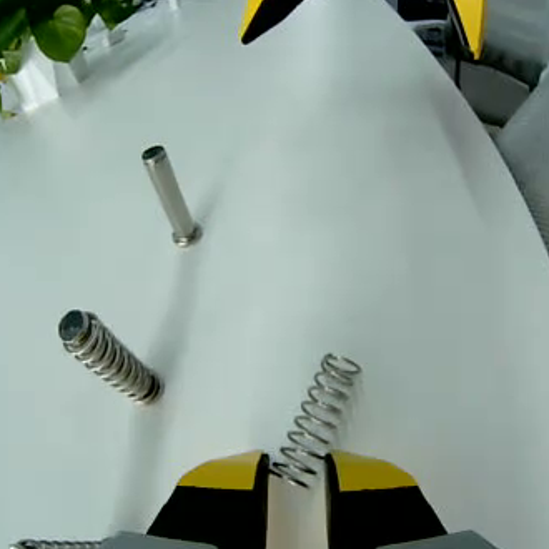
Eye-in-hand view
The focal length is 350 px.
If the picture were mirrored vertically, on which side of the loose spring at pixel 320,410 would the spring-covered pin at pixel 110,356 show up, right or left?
left
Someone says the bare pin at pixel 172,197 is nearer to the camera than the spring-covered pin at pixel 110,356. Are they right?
no
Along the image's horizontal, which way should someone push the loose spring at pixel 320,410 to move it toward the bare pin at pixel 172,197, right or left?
left
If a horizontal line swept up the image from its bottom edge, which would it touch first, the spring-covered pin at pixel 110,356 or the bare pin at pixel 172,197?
the spring-covered pin
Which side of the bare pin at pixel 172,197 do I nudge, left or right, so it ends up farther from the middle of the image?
right
